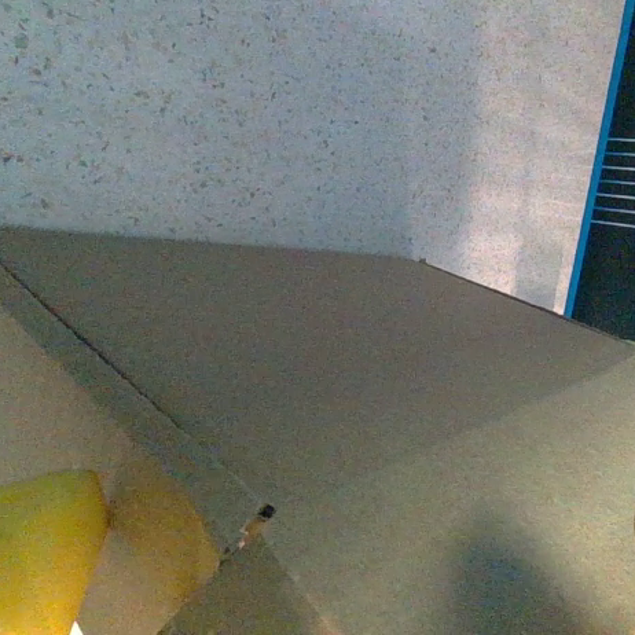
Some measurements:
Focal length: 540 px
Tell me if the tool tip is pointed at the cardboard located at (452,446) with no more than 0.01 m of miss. No.
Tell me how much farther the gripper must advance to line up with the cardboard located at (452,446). 3.3 cm.
